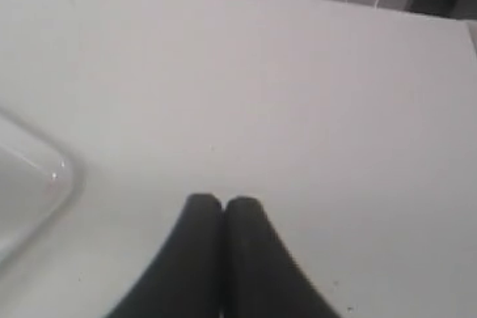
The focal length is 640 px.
- how far do I still have to push forward to be even with the tray at pixel 3,223
- 11.3 inches
- Relative to the gripper, how far over to the left or right is the tray at pixel 3,223?
- Left: 5.9 inches
